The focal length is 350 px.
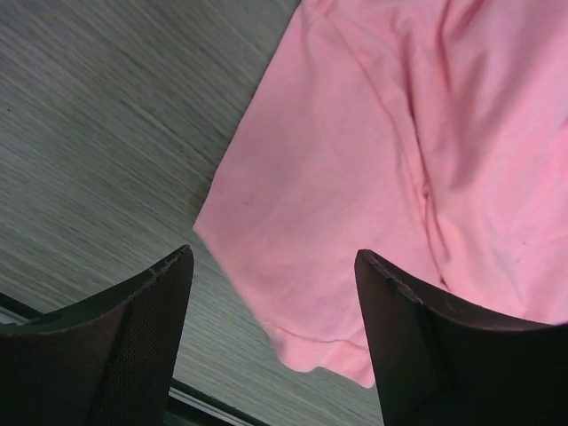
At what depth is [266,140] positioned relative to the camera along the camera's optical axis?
18.4cm

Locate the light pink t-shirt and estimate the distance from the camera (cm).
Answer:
(373,160), 20.1 cm

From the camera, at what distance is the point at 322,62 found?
0.179m

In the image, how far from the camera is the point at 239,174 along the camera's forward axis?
0.186 meters

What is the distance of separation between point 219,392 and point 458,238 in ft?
0.598

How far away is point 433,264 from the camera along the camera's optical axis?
0.769 feet

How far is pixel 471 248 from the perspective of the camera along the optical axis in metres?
0.217

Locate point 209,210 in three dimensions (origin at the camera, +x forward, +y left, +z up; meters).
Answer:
(0.188, 0.040, 0.002)

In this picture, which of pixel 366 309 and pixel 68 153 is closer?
pixel 366 309

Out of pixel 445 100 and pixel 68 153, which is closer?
pixel 68 153

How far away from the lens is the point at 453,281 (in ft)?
0.777

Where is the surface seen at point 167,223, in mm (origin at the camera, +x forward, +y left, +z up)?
(185, 62, -4)

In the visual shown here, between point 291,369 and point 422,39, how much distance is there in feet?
0.712

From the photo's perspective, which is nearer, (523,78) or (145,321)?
(145,321)

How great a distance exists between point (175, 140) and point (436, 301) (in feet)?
0.457

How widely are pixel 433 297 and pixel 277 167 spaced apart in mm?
118

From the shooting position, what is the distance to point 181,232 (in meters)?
0.188

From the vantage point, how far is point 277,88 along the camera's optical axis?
0.582 feet
